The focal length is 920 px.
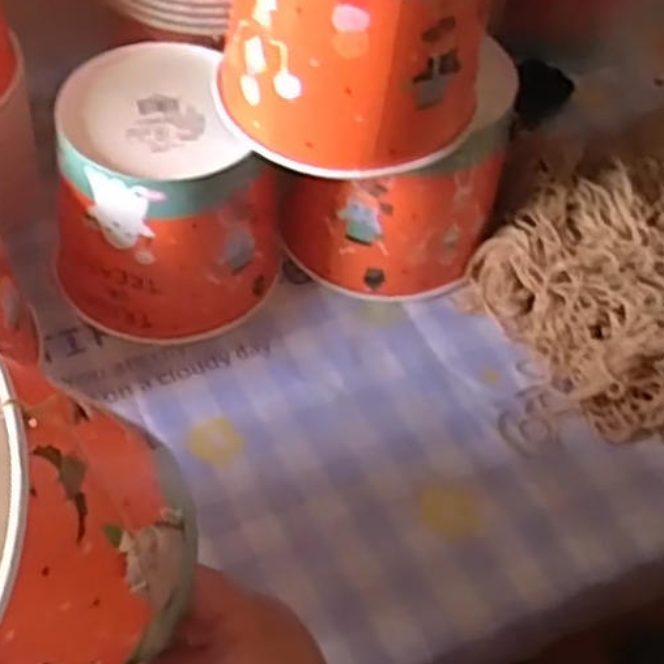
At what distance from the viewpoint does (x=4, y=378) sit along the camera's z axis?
291mm

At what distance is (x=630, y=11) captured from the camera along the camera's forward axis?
85.5 centimetres

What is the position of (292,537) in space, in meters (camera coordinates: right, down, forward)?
(-0.025, 0.123, 0.548)

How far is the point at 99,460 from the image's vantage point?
1.103 feet

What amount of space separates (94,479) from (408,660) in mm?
266

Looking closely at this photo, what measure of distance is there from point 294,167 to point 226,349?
0.14 m

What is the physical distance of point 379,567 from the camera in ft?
1.81

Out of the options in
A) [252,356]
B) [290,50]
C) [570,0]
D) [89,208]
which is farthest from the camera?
[570,0]

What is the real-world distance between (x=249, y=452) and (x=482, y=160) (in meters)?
0.25

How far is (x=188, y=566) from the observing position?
39.2 centimetres

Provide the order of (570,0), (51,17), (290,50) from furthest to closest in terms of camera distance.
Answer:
(570,0)
(51,17)
(290,50)

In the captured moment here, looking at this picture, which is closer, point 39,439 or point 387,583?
point 39,439

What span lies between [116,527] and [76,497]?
0.086 feet

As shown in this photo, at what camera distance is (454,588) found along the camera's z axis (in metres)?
0.55

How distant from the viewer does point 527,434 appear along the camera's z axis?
61.7 cm

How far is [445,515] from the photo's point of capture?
57.5cm

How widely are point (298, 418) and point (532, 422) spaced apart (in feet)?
0.50

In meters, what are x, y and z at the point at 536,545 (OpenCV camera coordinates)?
(0.120, 0.129, 0.569)

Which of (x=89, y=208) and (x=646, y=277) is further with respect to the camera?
(x=646, y=277)

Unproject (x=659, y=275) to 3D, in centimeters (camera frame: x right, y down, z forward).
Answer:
(21.3, -3.6, 64.8)

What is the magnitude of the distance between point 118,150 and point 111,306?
0.11 metres

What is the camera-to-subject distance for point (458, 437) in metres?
0.61

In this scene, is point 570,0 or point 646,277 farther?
point 570,0
